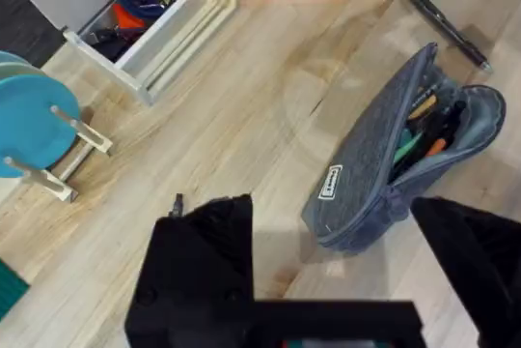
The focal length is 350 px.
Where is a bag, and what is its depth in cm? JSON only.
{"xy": [359, 201], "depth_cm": 30.7}
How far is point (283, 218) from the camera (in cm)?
39.0
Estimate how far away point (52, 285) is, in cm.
37.6
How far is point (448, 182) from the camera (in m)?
0.397
